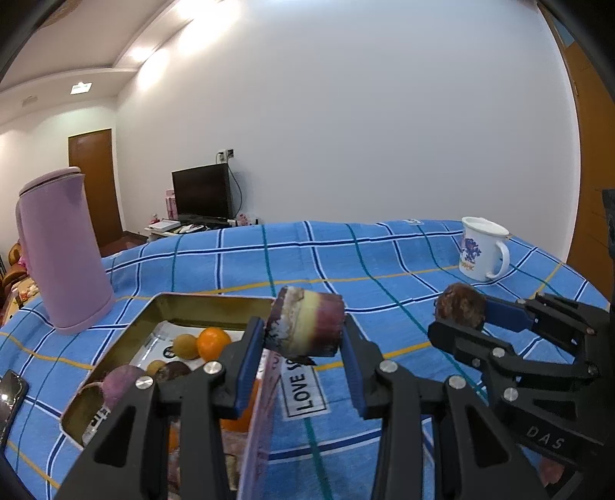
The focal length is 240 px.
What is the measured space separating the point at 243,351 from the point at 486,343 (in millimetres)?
116

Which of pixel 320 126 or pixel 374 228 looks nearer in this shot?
pixel 374 228

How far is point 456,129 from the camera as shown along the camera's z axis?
896mm

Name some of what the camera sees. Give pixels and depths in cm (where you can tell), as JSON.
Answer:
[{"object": "lilac kettle", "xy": [62, 250]}, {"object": "blue checked cloth", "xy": [384, 262], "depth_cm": 39.0}]

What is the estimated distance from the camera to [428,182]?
3.603 feet

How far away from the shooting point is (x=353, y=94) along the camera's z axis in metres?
1.09

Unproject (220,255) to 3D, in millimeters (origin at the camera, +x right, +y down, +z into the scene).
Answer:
(-131, -12, 364)

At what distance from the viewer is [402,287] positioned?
0.33 m

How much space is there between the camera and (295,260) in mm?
375

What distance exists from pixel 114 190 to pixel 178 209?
93.38 inches

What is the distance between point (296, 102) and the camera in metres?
1.27

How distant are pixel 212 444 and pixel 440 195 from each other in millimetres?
1371

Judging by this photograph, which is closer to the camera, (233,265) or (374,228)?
(233,265)

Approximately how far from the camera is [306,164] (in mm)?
1408

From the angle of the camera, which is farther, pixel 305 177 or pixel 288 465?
pixel 305 177

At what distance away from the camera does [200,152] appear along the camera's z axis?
1.81 metres

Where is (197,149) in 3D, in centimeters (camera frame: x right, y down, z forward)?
(-94.2, -103.7, 181.3)

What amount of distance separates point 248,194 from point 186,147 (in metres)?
0.94
